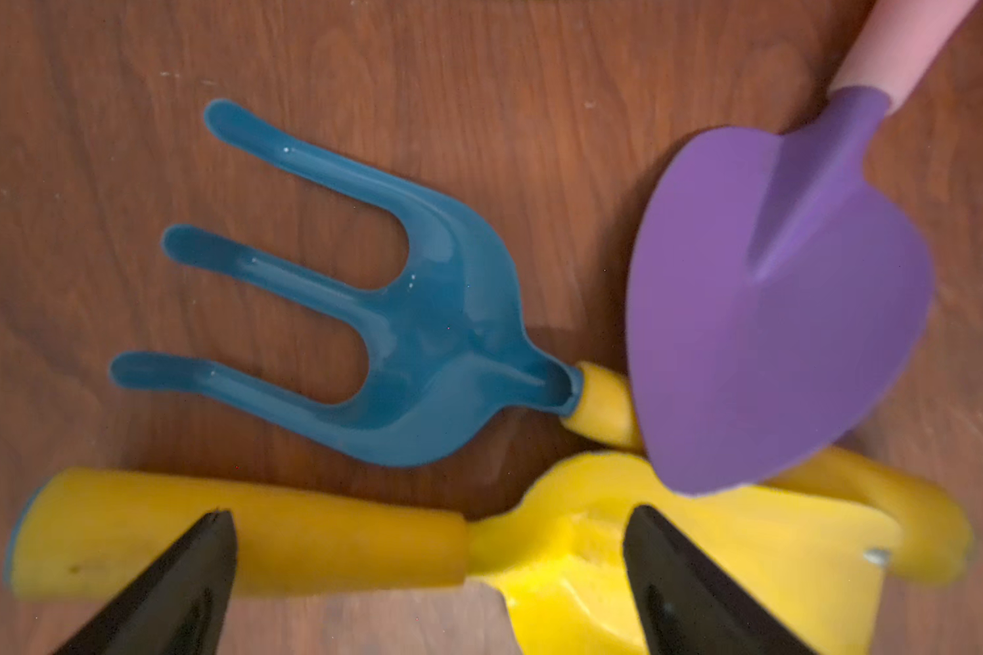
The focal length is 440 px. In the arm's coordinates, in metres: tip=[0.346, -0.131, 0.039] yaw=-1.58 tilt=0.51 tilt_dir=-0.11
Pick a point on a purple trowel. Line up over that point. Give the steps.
Purple trowel: at (781, 292)
Where the gripper would land: (426, 469)
Offset right in the picture ≈ 0.098 m
Offset up in the picture ≈ 0.046 m
Picture right, in the arm's axes = (cos(yaw), sin(yaw)) = (cos(-1.58), sin(-1.58)) = (-0.009, -1.000)
Picture up, in the arm's axes = (-sin(yaw), cos(yaw)) = (1.000, -0.009)
Move = offset right × picture right + offset up × picture up = 0.098 × (-0.009, -1.000) + 0.046 × (1.000, -0.009) = (0.045, -0.098) m
Goal = tip + move = (0.346, -0.131) + (0.045, -0.098) = (0.391, -0.229) m
Distance to move = √(0.045² + (-0.098)²) = 0.108 m
Lined up to begin with (within 0.02 m)? 0.108 ≥ 0.02, so no
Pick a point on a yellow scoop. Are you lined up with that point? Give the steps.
Yellow scoop: at (794, 544)
Where the gripper would land: (426, 469)
Offset right in the picture ≈ 0.091 m
Offset up in the picture ≈ -0.012 m
Picture right, in the arm's axes = (cos(yaw), sin(yaw)) = (cos(-1.58), sin(-1.58)) = (-0.009, -1.000)
Picture up, in the arm's axes = (-sin(yaw), cos(yaw)) = (1.000, -0.009)
Move = offset right × picture right + offset up × picture up = 0.091 × (-0.009, -1.000) + (-0.012) × (1.000, -0.009) = (-0.013, -0.091) m
Goal = tip + move = (0.346, -0.131) + (-0.013, -0.091) = (0.333, -0.222) m
Distance to move = √((-0.013)² + (-0.091)²) = 0.092 m
Lined up (within 0.02 m)? 0.092 ≥ 0.02, so no
